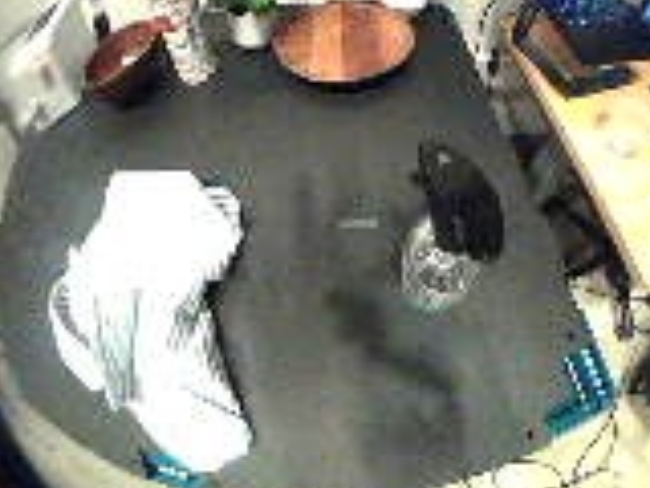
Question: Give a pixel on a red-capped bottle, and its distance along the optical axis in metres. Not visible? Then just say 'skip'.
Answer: skip

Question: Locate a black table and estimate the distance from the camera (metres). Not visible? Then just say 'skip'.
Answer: x=327, y=148, 0.459 m

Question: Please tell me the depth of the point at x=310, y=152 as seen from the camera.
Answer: around 0.460 m

